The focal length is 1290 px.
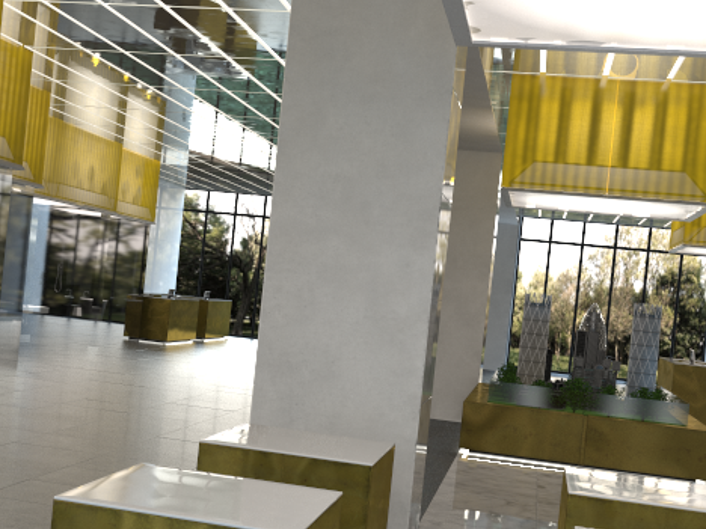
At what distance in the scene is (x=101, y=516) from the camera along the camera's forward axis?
21.1ft

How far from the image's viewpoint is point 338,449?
9836 millimetres

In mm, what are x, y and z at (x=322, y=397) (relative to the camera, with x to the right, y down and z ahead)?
(-319, 1277, 12422)

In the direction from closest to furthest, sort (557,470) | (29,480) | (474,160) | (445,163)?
(445,163)
(29,480)
(557,470)
(474,160)

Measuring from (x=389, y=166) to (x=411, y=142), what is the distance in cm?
30

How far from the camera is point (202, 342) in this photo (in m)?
45.2

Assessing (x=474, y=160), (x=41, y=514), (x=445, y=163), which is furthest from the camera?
(x=474, y=160)

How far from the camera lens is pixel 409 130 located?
1240 cm

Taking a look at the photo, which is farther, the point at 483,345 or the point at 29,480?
the point at 483,345

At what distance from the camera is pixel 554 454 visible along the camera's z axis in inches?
796

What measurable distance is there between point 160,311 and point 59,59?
66.8 feet

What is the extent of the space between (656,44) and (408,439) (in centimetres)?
494

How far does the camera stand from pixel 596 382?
2223cm

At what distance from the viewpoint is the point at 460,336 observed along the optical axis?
26.0 m

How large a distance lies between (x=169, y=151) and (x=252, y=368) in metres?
7.20

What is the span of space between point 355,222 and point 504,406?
8645 mm

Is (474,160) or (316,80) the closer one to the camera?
(316,80)

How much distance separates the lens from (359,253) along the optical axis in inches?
489

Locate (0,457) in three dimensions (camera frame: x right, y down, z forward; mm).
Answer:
(-4119, 2261, 14607)

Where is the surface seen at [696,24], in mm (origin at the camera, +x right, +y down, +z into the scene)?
(2005, -1419, 8056)

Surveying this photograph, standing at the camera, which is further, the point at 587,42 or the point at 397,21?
the point at 397,21

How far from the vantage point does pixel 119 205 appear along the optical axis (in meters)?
37.7

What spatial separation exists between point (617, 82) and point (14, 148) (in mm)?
9669
